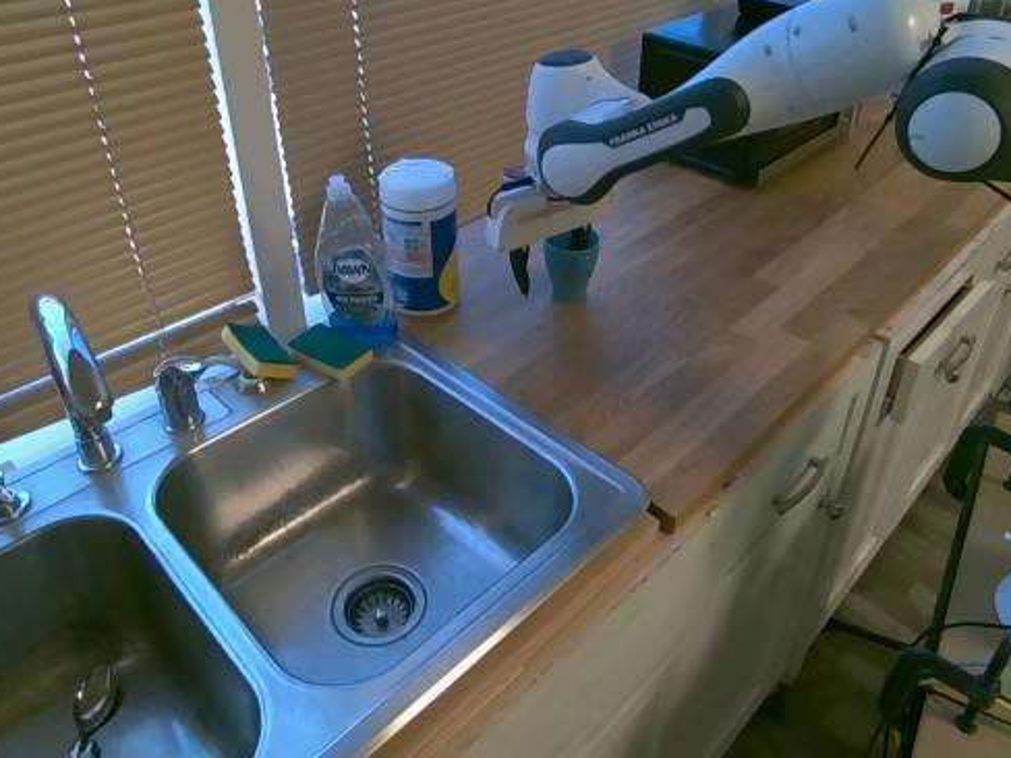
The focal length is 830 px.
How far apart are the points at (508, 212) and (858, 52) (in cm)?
46.4
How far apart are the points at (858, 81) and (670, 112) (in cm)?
17.4
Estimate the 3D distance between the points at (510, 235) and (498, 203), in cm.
4.8
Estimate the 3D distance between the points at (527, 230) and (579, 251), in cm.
12.1
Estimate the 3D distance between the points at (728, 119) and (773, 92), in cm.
4.8
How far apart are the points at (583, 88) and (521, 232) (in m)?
0.215
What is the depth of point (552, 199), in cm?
109.1
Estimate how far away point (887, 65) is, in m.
0.738
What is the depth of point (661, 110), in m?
0.840
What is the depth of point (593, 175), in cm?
90.8
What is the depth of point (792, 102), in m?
0.799
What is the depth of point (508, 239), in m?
1.095
